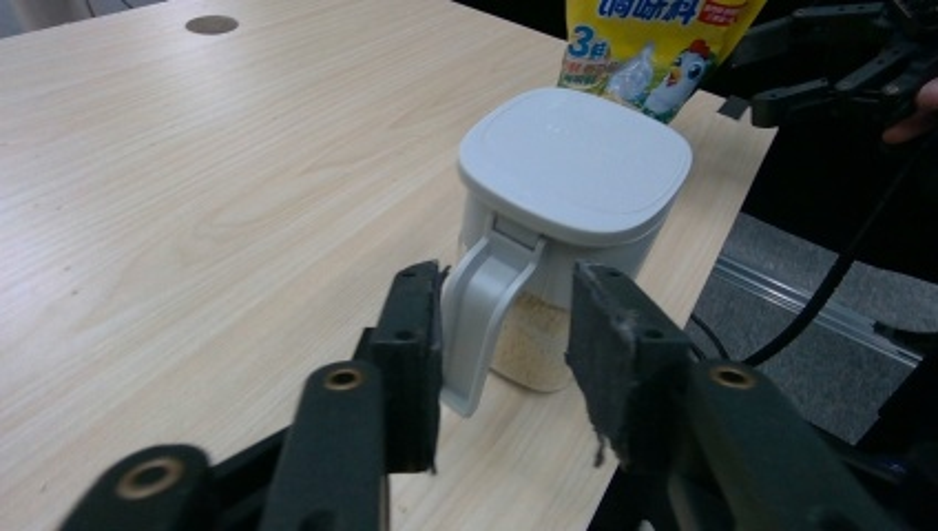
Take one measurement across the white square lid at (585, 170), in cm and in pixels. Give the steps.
Actual size ≈ 7.2 cm
Opposite edges: (478, 123), (664, 205)
Apparent size = √((664 - 478)² + (205 - 123)²) = 203 px
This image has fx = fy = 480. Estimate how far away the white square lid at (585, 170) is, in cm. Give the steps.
Depth = focal length · actual size / apparent size = 480 · 7.2 / 203 = 17.0 cm
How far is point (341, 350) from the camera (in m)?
0.239
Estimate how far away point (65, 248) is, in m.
0.262
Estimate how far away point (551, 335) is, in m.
0.200
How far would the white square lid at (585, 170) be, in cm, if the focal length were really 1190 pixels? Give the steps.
Depth = focal length · actual size / apparent size = 1190 · 7.2 / 203 = 42.2 cm
